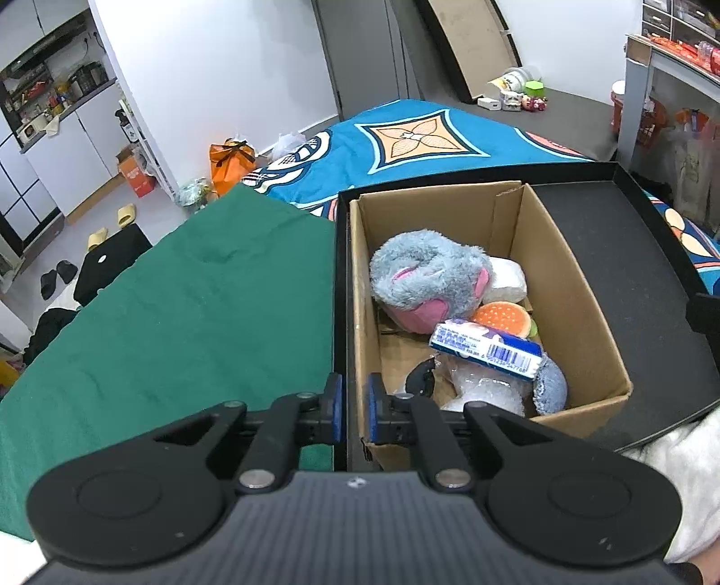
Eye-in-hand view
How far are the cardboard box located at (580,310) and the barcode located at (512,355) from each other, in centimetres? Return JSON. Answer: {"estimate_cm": 6.0}
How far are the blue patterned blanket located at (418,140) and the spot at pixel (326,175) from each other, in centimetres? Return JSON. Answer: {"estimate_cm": 16.8}
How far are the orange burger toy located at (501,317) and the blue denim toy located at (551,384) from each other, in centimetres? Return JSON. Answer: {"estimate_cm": 7.4}
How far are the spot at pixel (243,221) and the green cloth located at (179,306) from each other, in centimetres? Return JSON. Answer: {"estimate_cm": 15.6}
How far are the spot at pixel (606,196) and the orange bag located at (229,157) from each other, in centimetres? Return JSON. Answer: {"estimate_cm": 123.9}
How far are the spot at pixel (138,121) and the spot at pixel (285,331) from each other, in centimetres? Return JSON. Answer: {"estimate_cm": 130.8}
